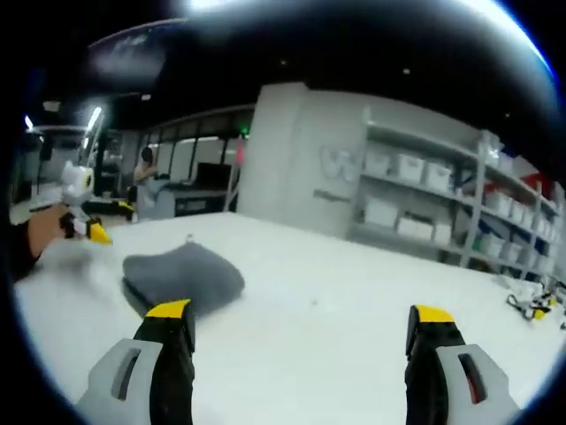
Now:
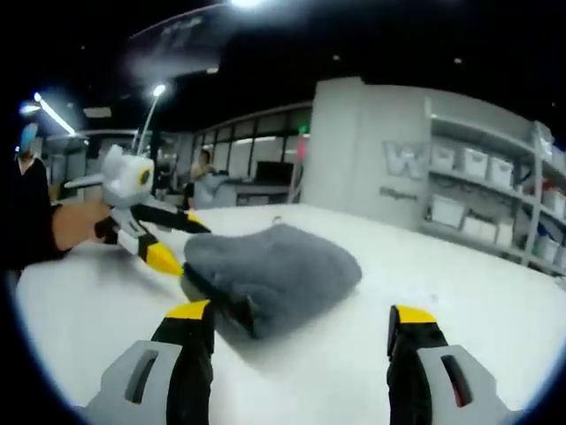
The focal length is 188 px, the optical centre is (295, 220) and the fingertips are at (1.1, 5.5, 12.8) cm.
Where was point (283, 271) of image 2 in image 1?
[181, 284]
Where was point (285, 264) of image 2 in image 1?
[183, 278]
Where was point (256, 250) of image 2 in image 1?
[168, 266]
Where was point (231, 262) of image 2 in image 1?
[151, 277]
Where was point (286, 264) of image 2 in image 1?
[183, 278]
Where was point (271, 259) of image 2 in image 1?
[177, 274]
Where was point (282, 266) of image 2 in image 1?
[181, 280]
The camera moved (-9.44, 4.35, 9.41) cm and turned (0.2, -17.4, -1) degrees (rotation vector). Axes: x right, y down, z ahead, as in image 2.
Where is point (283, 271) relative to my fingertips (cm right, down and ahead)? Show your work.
Match in image 1: (181, 284)
Lens distortion: too large to triangulate
Depth ≈ 16.2 cm
Right of the camera = (x − centre x) × depth / focal length = (283 − 295) × 16.2 / 188 = -1.0 cm
Down from the camera = (y − centre y) × depth / focal length = (271 − 220) × 16.2 / 188 = 4.4 cm
Offset = (right, down, depth) − fingertips = (-1.0, 4.4, 16.2) − (1.1, 5.5, 12.8) = (-2.1, -1.1, 3.4) cm
Between the fingers? no
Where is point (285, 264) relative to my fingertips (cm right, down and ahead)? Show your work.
Match in image 1: (183, 278)
Lens distortion: too large to triangulate
Depth ≈ 17.6 cm
Right of the camera = (x − centre x) × depth / focal length = (285 − 295) × 17.6 / 188 = -0.9 cm
Down from the camera = (y − centre y) × depth / focal length = (264 − 220) × 17.6 / 188 = 4.1 cm
Offset = (right, down, depth) − fingertips = (-0.9, 4.1, 17.6) − (1.1, 5.5, 12.8) = (-2.0, -1.4, 4.8) cm
Between the fingers? no
